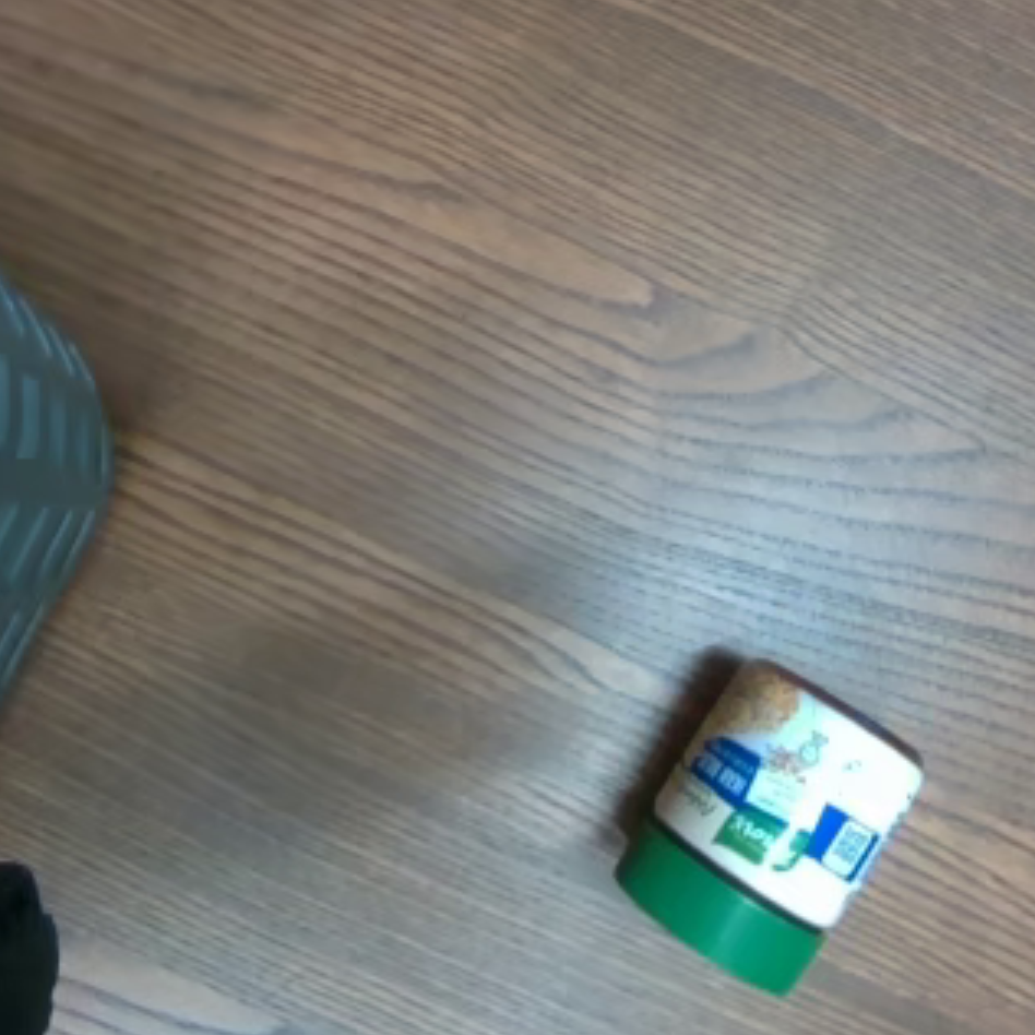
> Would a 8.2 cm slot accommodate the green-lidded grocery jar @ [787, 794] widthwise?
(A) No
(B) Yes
B
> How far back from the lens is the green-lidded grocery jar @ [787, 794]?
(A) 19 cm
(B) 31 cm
B
